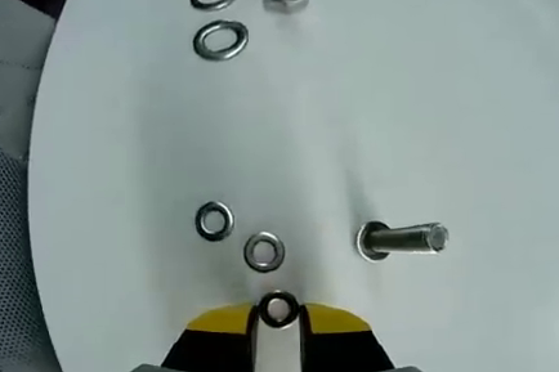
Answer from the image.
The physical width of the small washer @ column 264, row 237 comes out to 2 centimeters.
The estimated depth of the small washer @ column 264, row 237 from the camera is 13 centimeters.
